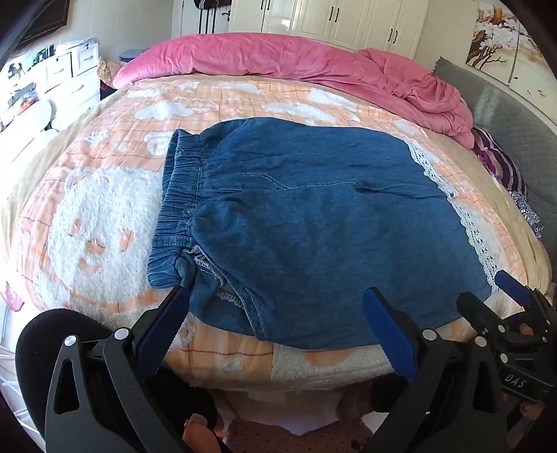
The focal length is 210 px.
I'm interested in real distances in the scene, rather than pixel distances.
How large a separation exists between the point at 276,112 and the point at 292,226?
0.33 meters

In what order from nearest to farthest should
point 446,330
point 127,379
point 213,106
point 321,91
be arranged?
point 127,379 < point 446,330 < point 213,106 < point 321,91

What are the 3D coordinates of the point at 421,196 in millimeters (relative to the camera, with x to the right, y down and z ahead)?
(239, -55, 290)

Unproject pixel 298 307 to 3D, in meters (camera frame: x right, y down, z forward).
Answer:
(0.017, 0.061, 0.159)

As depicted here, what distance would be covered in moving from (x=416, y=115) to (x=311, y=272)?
0.91 meters

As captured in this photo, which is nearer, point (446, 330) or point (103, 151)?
point (446, 330)

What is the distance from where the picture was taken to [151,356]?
6.2cm

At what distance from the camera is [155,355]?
2.57 inches

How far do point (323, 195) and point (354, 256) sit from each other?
82mm

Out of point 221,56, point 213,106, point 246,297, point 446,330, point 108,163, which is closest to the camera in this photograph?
point 246,297

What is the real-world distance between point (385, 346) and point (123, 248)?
22.4cm

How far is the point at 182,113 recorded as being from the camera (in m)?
0.36

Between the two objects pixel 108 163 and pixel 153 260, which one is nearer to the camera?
pixel 153 260

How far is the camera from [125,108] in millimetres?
371

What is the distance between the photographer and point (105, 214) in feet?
0.62

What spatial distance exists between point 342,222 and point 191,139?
0.21 meters

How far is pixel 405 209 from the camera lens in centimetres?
26.0

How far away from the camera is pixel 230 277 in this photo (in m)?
0.15

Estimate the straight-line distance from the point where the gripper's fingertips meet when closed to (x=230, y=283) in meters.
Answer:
0.04

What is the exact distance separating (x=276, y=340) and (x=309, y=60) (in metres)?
0.91

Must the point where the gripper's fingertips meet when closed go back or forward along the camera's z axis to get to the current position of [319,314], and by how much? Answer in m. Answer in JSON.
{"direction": "forward", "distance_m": 0.030}

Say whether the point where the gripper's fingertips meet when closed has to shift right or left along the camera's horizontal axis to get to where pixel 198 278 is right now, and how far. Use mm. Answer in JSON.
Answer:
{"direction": "left", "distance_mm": 59}

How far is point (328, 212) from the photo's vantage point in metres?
0.23

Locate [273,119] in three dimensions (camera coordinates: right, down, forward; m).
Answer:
(-0.005, -0.185, 0.326)

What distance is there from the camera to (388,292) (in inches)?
7.16

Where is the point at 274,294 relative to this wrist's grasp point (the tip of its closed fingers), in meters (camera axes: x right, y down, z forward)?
(-0.001, 0.014, 0.028)

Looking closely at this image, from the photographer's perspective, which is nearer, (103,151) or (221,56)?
(103,151)
